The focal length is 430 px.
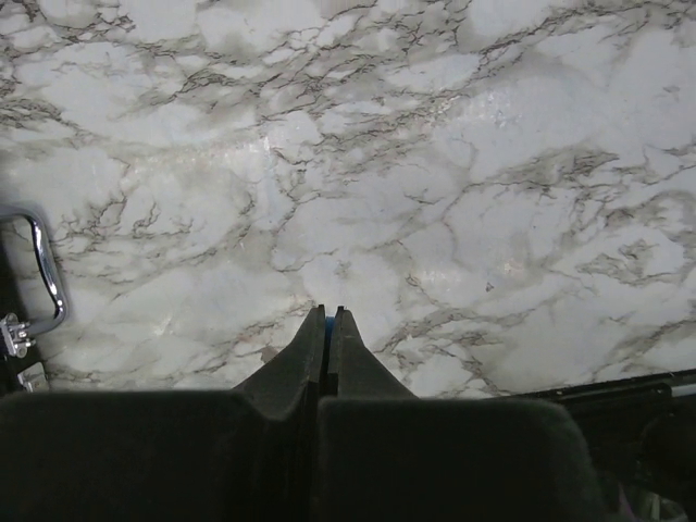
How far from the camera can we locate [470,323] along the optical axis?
383 mm

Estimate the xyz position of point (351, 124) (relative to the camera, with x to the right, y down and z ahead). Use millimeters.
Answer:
(1, -114, 343)

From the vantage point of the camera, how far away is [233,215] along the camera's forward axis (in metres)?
0.353

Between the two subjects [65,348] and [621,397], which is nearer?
[65,348]

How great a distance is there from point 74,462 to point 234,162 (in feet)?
1.107

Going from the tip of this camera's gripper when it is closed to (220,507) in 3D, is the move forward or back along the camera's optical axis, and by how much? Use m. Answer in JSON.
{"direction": "back", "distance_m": 0.114}

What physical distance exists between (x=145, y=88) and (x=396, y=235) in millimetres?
232

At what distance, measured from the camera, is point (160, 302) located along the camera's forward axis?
36.4 cm

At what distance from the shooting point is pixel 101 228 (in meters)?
0.349

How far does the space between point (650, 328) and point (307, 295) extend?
32.1cm

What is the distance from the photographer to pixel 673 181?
1.203 feet

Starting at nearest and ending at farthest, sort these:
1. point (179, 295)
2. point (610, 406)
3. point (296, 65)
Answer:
point (296, 65)
point (179, 295)
point (610, 406)

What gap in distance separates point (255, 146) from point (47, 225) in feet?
0.603

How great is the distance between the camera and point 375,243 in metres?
0.364

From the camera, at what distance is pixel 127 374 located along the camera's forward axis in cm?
37.6

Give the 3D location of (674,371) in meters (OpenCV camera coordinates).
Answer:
(0.311, 0.101, 0.404)

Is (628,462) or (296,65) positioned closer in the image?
(296,65)

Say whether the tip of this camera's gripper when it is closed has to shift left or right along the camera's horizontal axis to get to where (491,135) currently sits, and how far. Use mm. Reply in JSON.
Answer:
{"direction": "right", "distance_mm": 122}

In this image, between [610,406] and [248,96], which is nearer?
[248,96]

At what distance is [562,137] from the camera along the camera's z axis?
354 millimetres

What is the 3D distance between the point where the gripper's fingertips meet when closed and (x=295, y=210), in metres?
0.219

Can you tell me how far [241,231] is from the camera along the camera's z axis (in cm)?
35.6

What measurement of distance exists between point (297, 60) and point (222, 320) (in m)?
0.223

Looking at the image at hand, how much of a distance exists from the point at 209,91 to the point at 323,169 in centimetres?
10.7

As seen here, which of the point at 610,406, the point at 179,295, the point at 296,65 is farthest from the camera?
the point at 610,406

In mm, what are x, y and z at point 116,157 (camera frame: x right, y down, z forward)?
(-188, -88, 339)

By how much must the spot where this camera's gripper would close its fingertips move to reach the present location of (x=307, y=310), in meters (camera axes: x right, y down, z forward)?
(-0.032, 0.020, 0.223)
